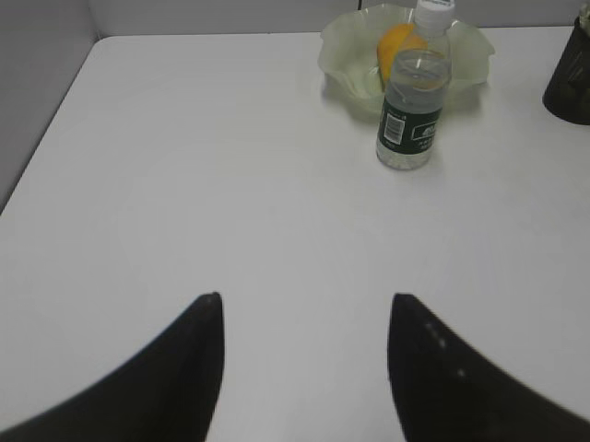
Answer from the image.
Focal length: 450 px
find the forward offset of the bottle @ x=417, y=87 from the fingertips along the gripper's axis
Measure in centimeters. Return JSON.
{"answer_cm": 32.7}
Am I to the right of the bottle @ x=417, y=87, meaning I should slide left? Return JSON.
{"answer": false}
